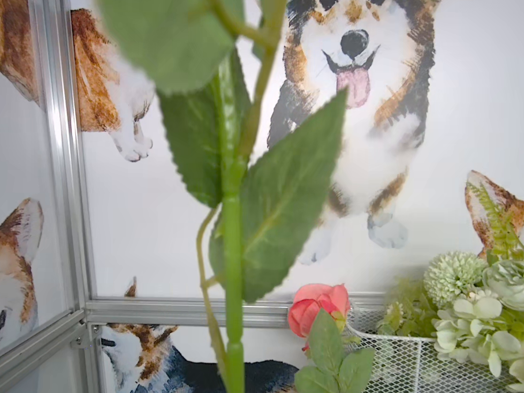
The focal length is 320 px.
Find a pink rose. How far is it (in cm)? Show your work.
Position in the image: (315, 297)
Edges: (288, 315), (349, 302)
Size in the image = √((349 − 288)² + (315 − 302)²) = 62 px
Actual size ≈ 7.0 cm
Distance = focal length × actual size / size in the image = 320 × 7.0 / 62 = 36.1 cm
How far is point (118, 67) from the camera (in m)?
0.453
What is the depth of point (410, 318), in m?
0.351
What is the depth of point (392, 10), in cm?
40.2
